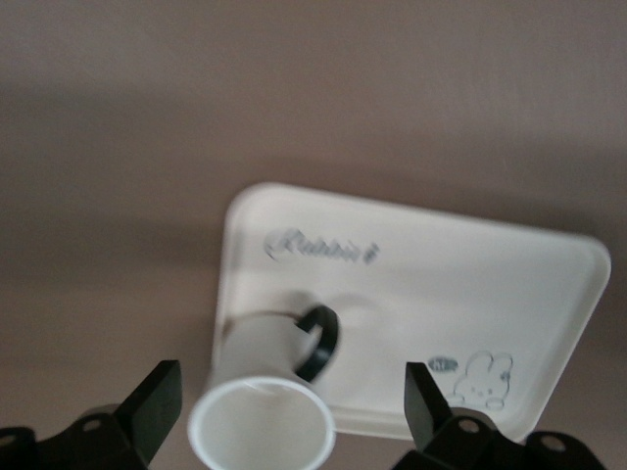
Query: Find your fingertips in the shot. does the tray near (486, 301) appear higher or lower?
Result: Higher
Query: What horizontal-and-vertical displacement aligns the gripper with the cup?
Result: Left: 0.036 meters, down: 0.095 meters
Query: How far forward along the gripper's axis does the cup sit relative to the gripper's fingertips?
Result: 0.134 meters
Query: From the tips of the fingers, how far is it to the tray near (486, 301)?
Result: 0.213 meters
